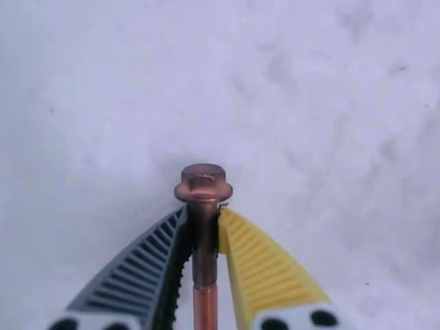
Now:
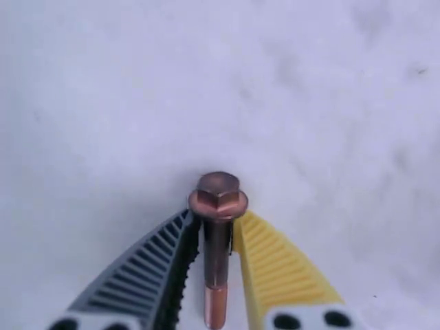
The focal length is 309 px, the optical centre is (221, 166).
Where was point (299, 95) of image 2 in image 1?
[288, 91]
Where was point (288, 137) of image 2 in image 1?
[278, 132]
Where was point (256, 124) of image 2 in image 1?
[247, 118]
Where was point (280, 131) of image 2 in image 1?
[270, 126]
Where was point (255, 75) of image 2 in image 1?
[246, 70]
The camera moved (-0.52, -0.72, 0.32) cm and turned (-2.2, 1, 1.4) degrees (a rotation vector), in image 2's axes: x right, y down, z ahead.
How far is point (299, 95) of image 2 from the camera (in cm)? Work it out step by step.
Same point in image 1: (288, 91)
Lens distortion: small
With the camera's turn undone = (288, 91) rotated by (2.2, -1, -1.4) degrees = (281, 77)
Parallax in x = 281 - 299 = -18 px
Pixels from centre = 281 - 221 = 60 px
Depth = (focal length * move right - pixels from centre * move ahead) / parallax = (309 * (-0.52) - 60 * 0.32) / (-18) = (-160.68 - 19.2) / (-18) = -179.88 / (-18) = 10.0 cm
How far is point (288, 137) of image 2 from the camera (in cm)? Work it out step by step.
Same point in image 1: (278, 132)
Lens distortion: small
With the camera's turn undone = (278, 132) rotated by (2.2, -1, -1.4) degrees = (272, 119)
Parallax in y = 119 - 137 = -18 px
Pixels from centre = 119 - 166 = -47 px
Depth = (focal length * move down - pixels from centre * move ahead) / parallax = (309 * (-0.72) - (-47) * 0.32) / (-18) = (-222.48 - (-15.04)) / (-18) = -207.44 / (-18) = 11.5 cm
